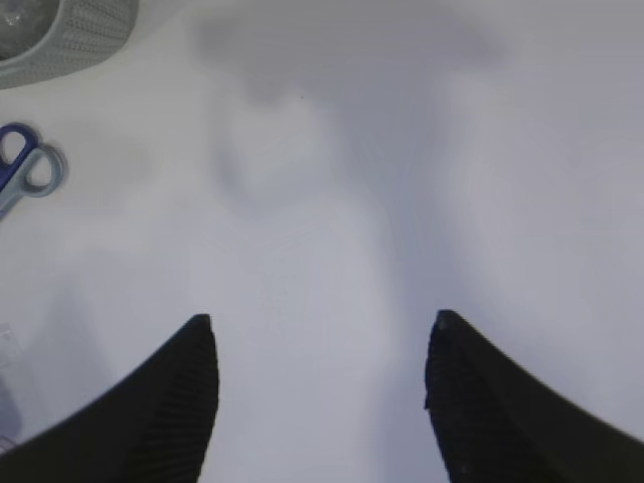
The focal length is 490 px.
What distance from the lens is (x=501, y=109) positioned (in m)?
0.30

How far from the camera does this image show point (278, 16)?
0.30 m

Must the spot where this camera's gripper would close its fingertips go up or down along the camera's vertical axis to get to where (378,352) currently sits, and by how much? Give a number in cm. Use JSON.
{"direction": "down", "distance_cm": 6.2}

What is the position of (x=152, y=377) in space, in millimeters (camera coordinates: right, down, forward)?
(-30, 28, 88)

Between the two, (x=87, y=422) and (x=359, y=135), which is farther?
(x=359, y=135)

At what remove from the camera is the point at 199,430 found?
0.10 metres

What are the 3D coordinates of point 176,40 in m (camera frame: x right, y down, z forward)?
(-0.092, -0.113, 0.309)

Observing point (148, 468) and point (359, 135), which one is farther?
point (359, 135)

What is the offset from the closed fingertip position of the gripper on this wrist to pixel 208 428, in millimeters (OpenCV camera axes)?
(-25, 21, -10)

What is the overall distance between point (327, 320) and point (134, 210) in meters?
0.15

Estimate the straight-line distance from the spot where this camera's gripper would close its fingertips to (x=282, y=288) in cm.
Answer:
21.1

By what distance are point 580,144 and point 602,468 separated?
275 millimetres

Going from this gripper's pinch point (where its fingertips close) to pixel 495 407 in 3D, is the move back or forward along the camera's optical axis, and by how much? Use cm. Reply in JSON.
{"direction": "back", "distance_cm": 4.1}

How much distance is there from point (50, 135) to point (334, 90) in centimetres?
18.9

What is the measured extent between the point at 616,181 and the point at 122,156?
0.31 meters

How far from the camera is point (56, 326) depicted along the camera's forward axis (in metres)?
0.35

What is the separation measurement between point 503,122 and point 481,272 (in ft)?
0.31

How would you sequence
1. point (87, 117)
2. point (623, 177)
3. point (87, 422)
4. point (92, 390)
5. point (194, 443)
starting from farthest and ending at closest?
point (92, 390)
point (87, 117)
point (623, 177)
point (194, 443)
point (87, 422)

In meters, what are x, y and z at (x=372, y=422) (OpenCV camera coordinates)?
(0.033, 0.137, 0.340)

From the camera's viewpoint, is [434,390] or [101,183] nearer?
[434,390]

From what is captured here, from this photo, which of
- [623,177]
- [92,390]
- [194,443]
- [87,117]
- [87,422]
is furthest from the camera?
[92,390]

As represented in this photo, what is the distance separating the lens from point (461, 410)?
0.10m

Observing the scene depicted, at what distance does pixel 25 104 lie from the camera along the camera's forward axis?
32.6 centimetres

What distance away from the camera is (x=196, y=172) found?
32.2cm

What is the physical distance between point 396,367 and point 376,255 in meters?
0.08

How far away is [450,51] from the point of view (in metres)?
0.29

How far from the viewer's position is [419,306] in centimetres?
32.3
